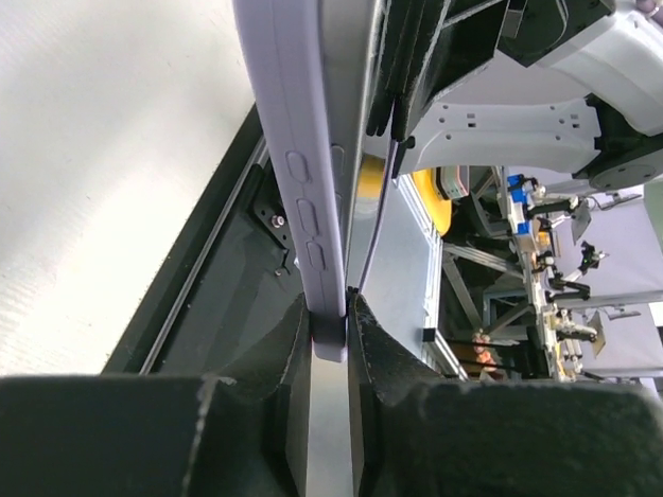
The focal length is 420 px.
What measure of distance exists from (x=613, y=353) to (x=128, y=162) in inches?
179.70

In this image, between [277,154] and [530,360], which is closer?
[277,154]

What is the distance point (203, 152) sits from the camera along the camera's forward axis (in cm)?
38.3

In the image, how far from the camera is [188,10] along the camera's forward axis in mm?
395

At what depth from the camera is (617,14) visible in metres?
0.274

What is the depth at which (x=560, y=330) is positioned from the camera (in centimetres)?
342.1

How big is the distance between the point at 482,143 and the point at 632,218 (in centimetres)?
412.5

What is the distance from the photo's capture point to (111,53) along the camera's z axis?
0.315 metres

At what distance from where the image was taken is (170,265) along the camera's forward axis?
1.091 feet

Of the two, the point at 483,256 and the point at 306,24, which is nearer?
the point at 306,24

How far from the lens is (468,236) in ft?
6.586

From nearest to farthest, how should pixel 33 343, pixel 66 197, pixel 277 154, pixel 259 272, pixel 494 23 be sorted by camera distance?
pixel 277 154 < pixel 494 23 < pixel 33 343 < pixel 66 197 < pixel 259 272

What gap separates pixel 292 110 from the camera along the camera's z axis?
0.068m

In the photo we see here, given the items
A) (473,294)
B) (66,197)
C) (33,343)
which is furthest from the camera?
(473,294)

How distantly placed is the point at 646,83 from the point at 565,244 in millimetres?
3710

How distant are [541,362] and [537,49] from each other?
10.657 feet

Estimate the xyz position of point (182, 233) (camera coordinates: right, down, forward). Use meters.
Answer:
(-0.124, -0.012, 0.348)

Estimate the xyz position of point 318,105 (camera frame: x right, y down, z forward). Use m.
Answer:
(-0.002, -0.023, 0.067)

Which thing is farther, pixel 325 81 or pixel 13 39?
pixel 13 39

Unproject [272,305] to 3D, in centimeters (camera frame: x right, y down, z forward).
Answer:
(-6.1, 5.9, 42.6)

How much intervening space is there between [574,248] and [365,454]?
4.087 m

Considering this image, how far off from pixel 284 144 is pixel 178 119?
32.8cm

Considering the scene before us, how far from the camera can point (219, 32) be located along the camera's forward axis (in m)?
0.429
